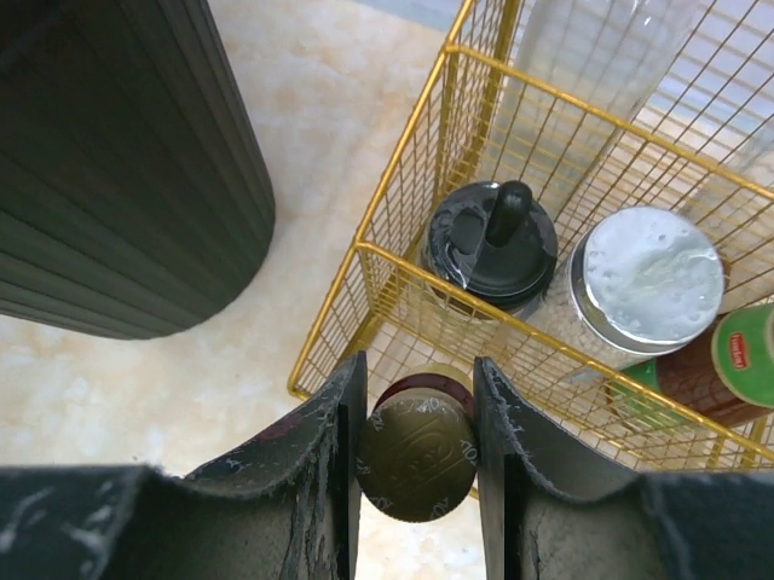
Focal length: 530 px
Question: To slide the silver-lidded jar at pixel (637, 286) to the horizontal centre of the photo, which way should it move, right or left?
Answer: left

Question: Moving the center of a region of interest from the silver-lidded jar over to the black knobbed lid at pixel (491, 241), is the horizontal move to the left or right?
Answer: left

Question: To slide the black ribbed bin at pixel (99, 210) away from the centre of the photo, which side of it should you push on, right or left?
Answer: right

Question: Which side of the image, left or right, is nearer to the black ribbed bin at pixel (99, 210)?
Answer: left

